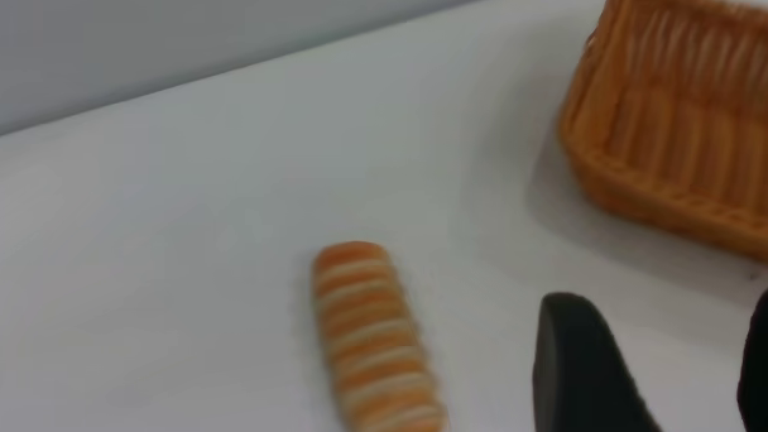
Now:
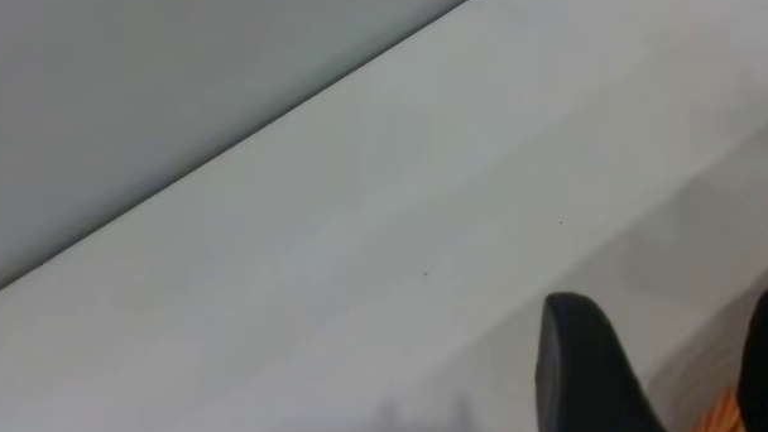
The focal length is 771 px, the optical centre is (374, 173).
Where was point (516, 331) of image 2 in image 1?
[405, 185]
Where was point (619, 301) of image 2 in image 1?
[474, 181]
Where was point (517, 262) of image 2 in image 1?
[418, 150]
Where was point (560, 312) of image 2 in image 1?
on the gripper
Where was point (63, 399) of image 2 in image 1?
[119, 167]
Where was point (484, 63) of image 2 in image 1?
[431, 45]
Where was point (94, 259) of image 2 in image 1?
[158, 102]
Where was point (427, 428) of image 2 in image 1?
[335, 223]
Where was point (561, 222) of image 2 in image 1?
[452, 135]
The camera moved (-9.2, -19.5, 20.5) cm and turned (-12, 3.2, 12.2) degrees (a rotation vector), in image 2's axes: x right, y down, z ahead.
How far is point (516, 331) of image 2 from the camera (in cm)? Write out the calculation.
In image 1: (405, 185)
Lens distortion: small
Without the rotation = (405, 185) rotated by (12, -3.2, -12.2) degrees = (347, 20)
Parallax in y = 20 − 331 = -311 px
Pixels from centre = 20 − 173 = -153 px
Depth = (focal length × move down − pixels from centre × move ahead) ÷ parallax = (771 × (-19.5) − (-153) × 20.5) ÷ (-311) = (-15034.5 − (-3136.5)) ÷ (-311) = -11898 ÷ (-311) = 38.3 cm
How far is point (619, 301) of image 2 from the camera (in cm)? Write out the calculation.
In image 1: (474, 181)
Lens distortion: small
Without the rotation = (474, 181) rotated by (12, -3.2, -12.2) degrees = (414, 2)
Parallax in y = 2 − 301 = -299 px
Pixels from centre = 2 − 173 = -171 px
Depth = (focal length × move down − pixels from centre × move ahead) ÷ parallax = (771 × (-19.5) − (-171) × 20.5) ÷ (-299) = (-15034.5 − (-3505.5)) ÷ (-299) = -11529 ÷ (-299) = 38.6 cm
